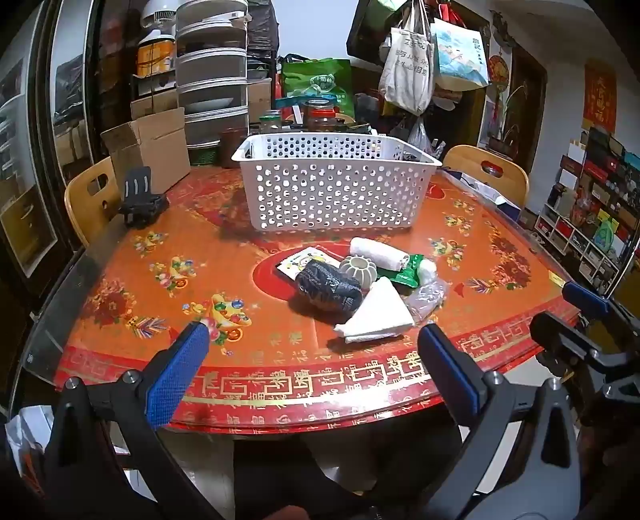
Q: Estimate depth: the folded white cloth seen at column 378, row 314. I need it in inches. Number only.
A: 9
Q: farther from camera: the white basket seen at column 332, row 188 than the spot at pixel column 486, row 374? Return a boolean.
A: True
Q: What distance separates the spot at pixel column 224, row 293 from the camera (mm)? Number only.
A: 278
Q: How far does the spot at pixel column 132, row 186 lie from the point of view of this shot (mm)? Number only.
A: 381
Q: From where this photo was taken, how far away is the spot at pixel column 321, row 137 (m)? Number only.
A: 0.46
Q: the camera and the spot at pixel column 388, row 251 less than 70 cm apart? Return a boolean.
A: True
